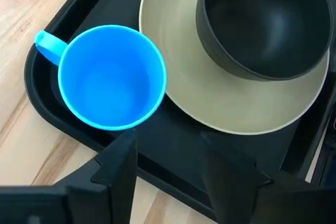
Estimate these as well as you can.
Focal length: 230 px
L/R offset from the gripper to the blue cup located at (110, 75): left 0.055 m
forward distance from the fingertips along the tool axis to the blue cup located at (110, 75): 0.170 m
